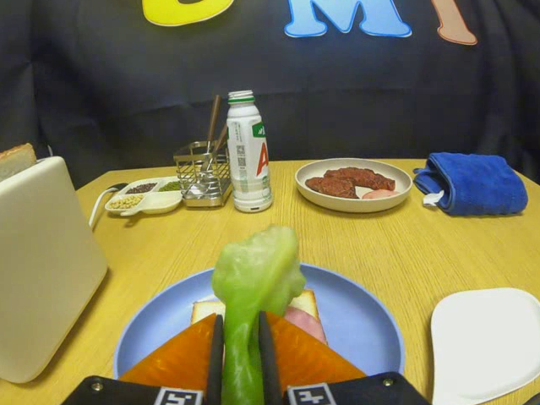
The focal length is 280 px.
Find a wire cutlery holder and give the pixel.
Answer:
(202, 175)

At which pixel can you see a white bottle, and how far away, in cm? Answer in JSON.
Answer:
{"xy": [248, 154], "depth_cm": 40.2}

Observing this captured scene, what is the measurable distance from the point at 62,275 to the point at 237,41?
2.357ft

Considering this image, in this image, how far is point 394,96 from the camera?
656 millimetres

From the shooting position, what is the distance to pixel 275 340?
0.109m

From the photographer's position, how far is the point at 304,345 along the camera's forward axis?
10.4 centimetres

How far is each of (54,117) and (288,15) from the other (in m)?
0.815

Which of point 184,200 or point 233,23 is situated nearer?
point 184,200

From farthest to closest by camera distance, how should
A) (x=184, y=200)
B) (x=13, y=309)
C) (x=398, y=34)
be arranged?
(x=398, y=34) > (x=184, y=200) > (x=13, y=309)

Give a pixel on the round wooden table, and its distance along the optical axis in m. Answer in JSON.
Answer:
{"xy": [405, 251], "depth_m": 0.316}

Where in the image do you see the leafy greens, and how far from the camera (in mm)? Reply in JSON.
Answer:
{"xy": [254, 289], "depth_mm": 153}

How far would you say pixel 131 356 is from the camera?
157mm

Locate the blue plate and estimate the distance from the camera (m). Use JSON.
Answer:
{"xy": [354, 319], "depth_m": 0.212}

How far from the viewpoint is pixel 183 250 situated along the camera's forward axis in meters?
0.348

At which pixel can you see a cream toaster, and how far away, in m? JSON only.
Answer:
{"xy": [3, 268], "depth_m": 0.130}

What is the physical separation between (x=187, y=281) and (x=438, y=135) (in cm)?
80.3

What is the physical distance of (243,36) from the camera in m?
0.608

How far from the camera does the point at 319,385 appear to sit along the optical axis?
68 millimetres

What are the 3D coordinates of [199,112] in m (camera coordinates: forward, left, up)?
(0.695, 0.186, 0.283)

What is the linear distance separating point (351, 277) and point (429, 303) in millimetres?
95

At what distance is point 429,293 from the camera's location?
241 mm

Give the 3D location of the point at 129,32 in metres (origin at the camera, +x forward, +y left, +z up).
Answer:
(0.574, 0.382, 0.572)

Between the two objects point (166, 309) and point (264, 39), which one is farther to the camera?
point (264, 39)
